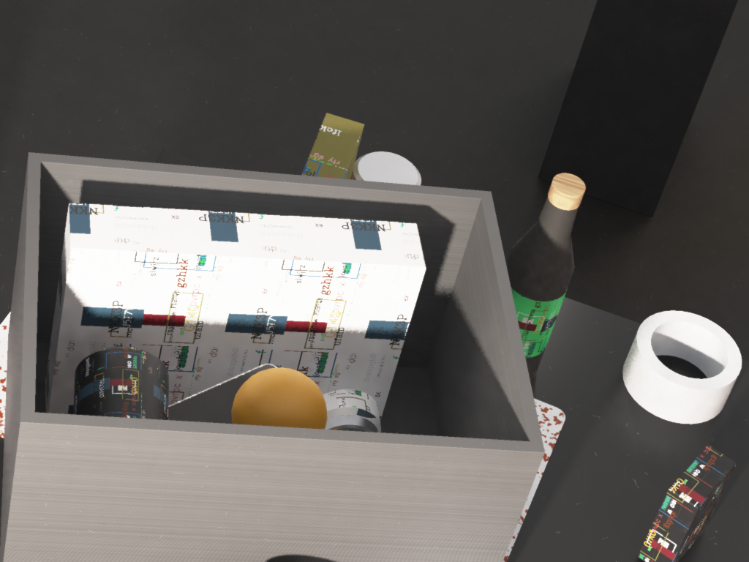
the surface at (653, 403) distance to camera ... 196 centimetres.
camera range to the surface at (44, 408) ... 182 centimetres.
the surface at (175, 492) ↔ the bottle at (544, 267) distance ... 44 centimetres.
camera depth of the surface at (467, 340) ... 181 centimetres.
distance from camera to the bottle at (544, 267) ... 186 centimetres.
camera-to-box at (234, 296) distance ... 171 centimetres.
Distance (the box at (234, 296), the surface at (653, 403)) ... 47 centimetres.
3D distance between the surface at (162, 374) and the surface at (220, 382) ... 11 centimetres.
